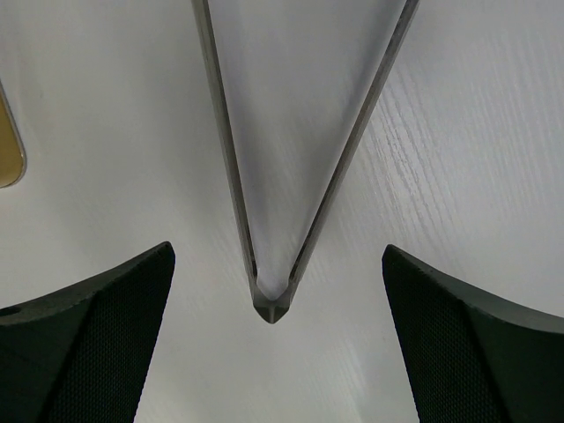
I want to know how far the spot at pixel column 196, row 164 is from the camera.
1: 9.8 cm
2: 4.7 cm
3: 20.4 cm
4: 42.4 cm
3
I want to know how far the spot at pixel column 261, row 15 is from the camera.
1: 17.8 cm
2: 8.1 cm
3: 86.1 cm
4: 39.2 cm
1
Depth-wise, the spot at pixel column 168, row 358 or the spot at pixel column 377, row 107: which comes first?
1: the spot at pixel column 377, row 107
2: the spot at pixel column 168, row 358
1
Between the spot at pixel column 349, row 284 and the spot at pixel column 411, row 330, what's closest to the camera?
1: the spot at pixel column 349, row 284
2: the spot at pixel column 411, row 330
2
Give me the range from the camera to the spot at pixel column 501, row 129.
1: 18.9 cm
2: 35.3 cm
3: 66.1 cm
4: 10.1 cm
1
